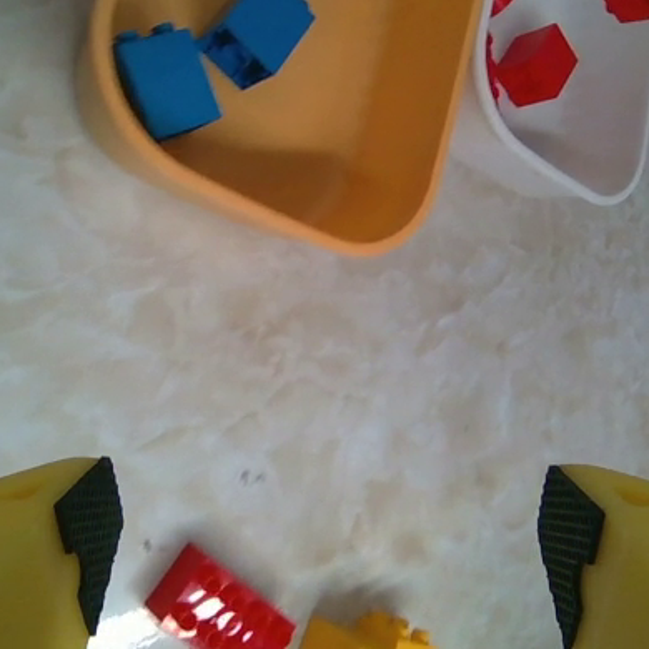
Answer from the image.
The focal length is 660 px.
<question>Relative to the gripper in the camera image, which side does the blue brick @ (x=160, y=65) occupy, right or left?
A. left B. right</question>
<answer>A. left</answer>
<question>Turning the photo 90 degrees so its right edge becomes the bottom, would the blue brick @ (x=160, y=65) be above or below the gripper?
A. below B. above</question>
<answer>B. above</answer>
